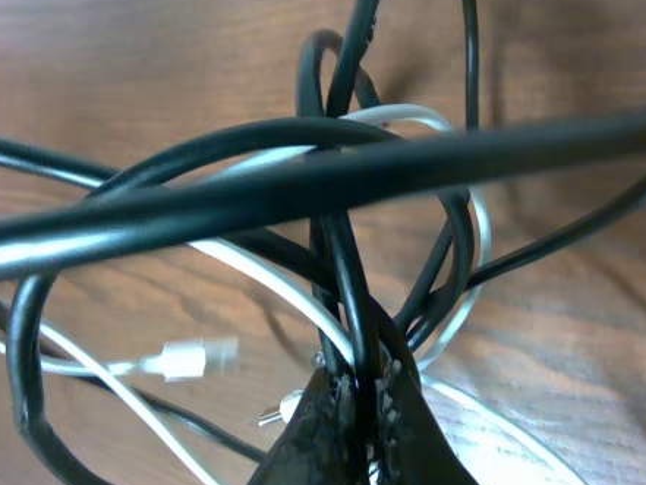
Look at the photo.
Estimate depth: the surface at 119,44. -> 12.1 inches
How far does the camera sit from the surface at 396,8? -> 8.2 inches
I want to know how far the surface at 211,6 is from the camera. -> 10.5 inches
